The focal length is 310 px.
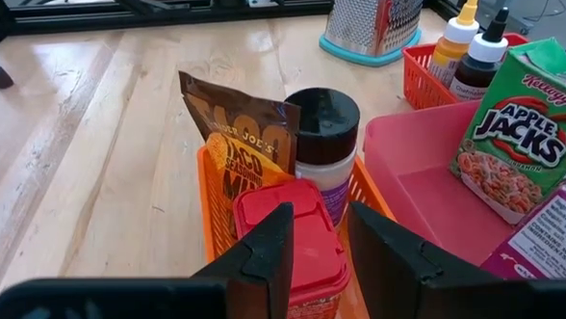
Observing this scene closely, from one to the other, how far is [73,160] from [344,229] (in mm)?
268

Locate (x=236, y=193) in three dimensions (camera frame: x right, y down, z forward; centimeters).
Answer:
(-3.2, 2.3, 21.6)

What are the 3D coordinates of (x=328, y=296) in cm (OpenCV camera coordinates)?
(2.1, 6.2, 14.0)

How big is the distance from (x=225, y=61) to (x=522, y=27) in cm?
285.3

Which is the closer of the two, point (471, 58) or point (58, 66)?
point (471, 58)

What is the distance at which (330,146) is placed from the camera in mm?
163

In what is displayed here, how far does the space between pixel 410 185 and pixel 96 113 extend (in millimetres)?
348

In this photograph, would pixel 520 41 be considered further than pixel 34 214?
Yes

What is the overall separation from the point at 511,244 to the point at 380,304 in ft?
0.359

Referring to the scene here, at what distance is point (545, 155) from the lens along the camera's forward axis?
0.203 metres

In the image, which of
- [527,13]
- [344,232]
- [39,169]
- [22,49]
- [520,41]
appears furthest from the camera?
[527,13]

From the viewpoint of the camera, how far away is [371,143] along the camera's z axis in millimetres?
232

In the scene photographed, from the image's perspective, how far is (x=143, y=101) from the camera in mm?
376

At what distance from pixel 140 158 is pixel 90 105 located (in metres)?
0.126

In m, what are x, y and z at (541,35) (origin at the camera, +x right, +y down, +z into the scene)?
(1.954, -0.939, 2.298)

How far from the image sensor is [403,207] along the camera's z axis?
0.639 feet

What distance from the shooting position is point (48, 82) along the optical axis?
0.410 meters

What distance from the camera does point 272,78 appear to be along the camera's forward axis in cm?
40.6

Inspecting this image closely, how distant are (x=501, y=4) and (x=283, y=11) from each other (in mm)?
2825

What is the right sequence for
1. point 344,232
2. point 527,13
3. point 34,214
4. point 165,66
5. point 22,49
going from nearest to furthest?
1. point 344,232
2. point 34,214
3. point 165,66
4. point 22,49
5. point 527,13

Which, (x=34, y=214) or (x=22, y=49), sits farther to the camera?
(x=22, y=49)

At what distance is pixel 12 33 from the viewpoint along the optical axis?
0.505 m

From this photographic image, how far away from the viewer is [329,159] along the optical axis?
169 millimetres
